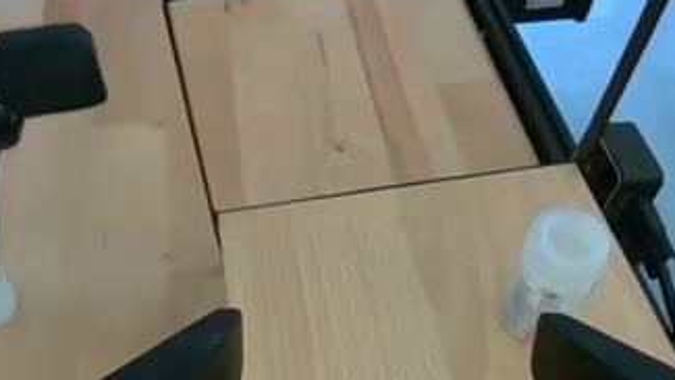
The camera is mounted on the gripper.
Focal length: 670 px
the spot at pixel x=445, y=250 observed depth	13.3 inches
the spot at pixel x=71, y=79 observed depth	10.1 inches
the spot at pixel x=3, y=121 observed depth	10.4 inches
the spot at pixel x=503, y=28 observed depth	20.5 inches
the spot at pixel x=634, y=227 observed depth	14.1 inches
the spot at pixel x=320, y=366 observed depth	11.7 inches
